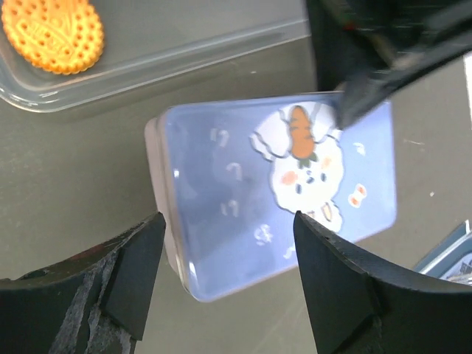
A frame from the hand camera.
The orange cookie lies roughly 140 mm from the fingertips.
